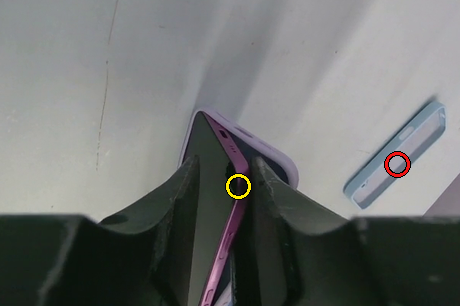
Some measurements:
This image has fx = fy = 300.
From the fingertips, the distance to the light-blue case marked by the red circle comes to 31.3 cm.
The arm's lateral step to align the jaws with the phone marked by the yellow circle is 0.6 cm right.
